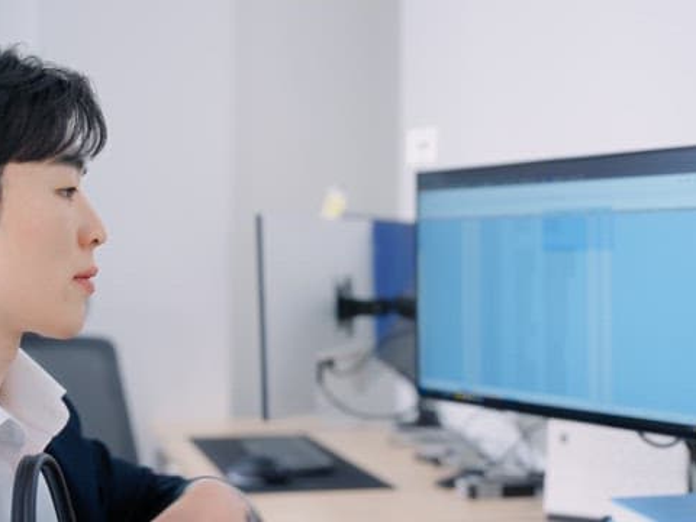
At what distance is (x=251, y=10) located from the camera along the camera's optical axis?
285cm

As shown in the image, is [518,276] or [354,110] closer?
[518,276]

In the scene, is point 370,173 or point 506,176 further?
point 370,173

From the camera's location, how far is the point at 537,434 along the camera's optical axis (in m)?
1.93

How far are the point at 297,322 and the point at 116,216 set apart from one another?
0.62 meters

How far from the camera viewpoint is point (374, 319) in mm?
2279

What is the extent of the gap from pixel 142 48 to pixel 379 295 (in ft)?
2.87

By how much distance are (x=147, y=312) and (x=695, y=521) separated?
1.75 m

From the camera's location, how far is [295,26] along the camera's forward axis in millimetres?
2903

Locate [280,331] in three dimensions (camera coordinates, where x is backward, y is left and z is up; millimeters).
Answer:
(-2156, 143, -149)

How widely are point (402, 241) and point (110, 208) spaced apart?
0.74m

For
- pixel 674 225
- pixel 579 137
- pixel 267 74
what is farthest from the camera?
pixel 267 74

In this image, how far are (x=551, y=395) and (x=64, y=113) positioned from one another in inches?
33.5

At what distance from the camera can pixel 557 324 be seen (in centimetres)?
151

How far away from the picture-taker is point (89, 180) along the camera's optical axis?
246 centimetres

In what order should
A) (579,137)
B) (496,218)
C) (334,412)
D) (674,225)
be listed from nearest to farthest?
(674,225) → (496,218) → (579,137) → (334,412)

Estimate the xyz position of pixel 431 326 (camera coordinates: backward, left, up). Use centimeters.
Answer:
(-175, -14, -11)

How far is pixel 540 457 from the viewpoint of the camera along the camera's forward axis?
1.91m

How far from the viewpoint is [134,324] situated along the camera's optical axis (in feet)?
8.36

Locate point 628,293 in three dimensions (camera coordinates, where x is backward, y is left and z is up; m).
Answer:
(-1.40, -0.38, -0.04)

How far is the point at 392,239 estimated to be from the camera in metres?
2.30

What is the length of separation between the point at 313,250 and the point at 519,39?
24.2 inches

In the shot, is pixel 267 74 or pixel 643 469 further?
pixel 267 74
